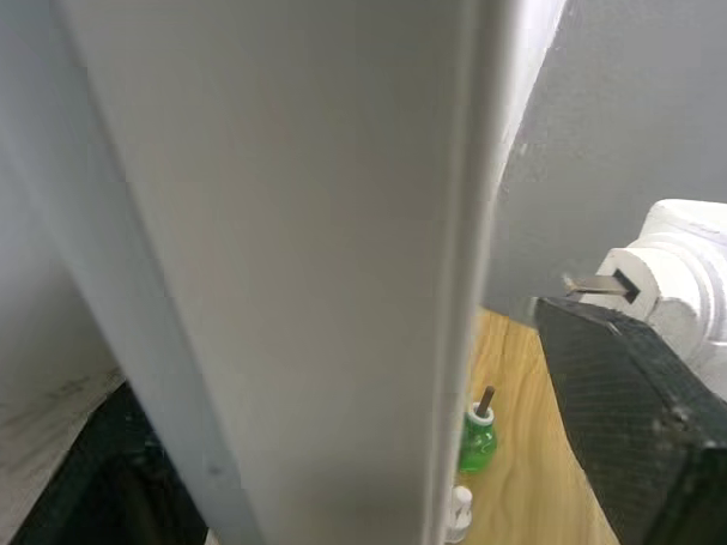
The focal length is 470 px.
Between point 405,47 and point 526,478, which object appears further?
point 526,478

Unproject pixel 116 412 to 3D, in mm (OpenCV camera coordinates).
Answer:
(-33, 19, 63)

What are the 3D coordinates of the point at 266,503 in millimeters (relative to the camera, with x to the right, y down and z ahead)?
(-13, 32, 63)

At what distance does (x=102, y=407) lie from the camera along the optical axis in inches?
2.54

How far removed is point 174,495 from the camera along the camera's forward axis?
63 mm

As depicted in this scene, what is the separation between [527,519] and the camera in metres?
0.34

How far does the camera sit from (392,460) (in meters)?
0.06

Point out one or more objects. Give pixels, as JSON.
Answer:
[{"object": "liquid bottle", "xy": [477, 437]}, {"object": "metal prong", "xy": [601, 284]}, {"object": "small white cap", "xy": [458, 515]}]

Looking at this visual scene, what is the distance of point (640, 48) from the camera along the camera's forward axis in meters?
0.54

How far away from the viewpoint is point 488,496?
13.87 inches

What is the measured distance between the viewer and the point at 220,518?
65mm

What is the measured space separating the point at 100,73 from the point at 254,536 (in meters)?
0.06

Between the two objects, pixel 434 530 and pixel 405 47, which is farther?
pixel 434 530

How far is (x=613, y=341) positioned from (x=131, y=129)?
6.9cm

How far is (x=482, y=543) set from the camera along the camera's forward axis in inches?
12.67

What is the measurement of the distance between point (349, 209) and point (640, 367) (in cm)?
4.7

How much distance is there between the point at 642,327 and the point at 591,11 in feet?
1.99

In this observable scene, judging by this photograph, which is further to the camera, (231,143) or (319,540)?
(319,540)
